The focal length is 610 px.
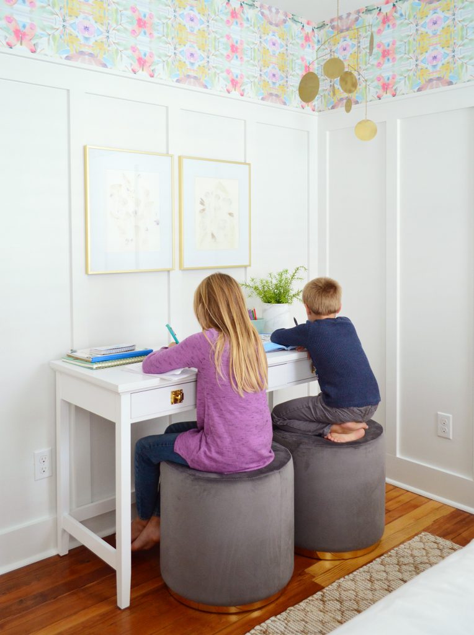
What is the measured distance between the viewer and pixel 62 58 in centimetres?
249

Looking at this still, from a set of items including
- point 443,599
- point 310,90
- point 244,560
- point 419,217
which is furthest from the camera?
point 419,217

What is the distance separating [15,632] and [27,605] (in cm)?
15

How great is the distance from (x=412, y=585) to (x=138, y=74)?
2.36 m

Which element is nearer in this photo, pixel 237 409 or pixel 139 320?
pixel 237 409

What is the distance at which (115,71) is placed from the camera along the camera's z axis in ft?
8.65

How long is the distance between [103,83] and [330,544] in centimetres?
216

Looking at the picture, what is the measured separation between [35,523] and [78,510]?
187 mm

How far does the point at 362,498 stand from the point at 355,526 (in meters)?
0.12

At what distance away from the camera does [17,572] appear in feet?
8.00

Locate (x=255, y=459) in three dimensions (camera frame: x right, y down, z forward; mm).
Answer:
(66, 508, 2174)

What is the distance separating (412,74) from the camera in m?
3.09

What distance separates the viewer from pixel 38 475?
255 centimetres

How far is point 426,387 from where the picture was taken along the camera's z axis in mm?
3141

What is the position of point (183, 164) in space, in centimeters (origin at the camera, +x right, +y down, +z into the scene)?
(-26, -73, 290)

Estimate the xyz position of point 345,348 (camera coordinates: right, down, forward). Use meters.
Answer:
(0.44, 0.13, 2.49)

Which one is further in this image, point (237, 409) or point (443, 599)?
point (237, 409)

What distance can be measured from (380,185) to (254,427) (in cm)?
173

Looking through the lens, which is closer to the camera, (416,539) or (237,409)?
(237,409)

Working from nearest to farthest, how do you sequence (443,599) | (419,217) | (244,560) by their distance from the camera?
(443,599), (244,560), (419,217)

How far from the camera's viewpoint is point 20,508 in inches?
98.6

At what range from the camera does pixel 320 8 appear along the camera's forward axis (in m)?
3.27

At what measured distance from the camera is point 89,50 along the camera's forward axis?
8.41 ft
